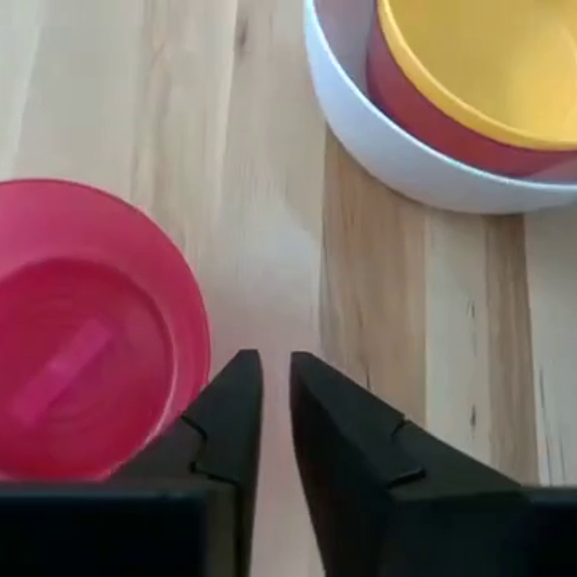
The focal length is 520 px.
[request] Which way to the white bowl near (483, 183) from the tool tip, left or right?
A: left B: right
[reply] B
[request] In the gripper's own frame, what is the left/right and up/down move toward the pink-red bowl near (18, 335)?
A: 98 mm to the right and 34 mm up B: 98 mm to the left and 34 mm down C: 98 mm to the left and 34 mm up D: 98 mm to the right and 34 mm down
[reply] B
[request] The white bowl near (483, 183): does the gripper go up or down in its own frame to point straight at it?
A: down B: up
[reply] B
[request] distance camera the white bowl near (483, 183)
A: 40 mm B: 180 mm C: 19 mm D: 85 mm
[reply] B
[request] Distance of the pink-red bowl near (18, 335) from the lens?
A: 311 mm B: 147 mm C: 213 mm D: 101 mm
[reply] C
